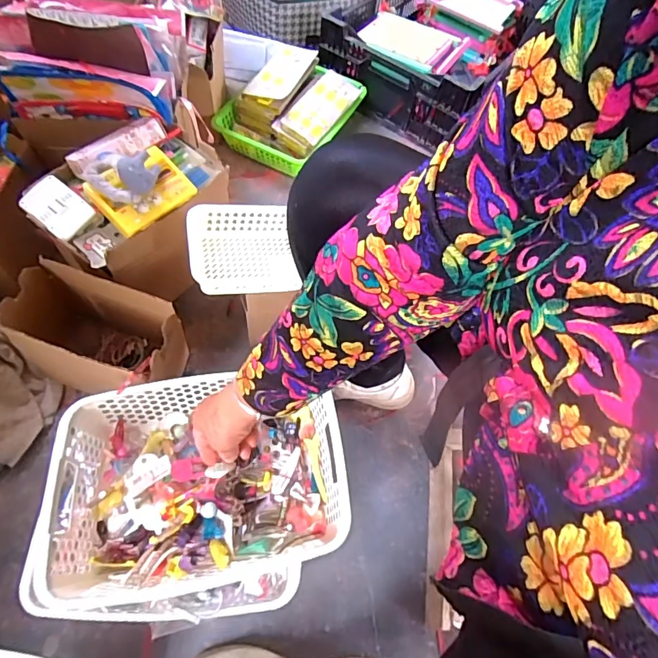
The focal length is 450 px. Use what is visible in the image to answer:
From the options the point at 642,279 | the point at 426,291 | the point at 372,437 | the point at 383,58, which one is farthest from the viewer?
the point at 383,58

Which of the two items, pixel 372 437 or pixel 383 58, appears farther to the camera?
pixel 383 58

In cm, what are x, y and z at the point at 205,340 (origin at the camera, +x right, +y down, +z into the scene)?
(-20.9, 1.1, 77.8)

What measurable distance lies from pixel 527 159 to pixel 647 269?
73 millimetres

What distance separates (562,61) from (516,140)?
37 mm

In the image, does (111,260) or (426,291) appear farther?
(111,260)

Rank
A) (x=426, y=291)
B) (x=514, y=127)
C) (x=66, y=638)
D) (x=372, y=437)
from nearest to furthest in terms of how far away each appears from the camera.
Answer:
(x=514, y=127)
(x=426, y=291)
(x=66, y=638)
(x=372, y=437)

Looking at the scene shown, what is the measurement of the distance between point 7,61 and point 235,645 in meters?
0.798

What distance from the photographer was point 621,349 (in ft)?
0.581

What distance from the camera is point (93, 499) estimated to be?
54.3 cm

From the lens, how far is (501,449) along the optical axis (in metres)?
0.316

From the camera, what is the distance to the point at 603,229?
0.180m

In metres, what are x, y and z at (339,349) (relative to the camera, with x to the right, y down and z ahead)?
(0.009, 0.013, 0.363)

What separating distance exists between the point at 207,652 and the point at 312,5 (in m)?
1.233

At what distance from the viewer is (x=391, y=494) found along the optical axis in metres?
0.702

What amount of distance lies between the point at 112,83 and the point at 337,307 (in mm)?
529

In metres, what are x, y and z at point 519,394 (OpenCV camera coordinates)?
(0.105, 0.033, 0.249)

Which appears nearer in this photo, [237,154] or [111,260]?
[111,260]

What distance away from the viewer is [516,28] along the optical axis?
3.861 ft

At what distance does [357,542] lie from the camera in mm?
669

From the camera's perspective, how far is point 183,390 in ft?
1.819

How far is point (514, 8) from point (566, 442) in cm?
137.9

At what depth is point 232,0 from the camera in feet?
3.610
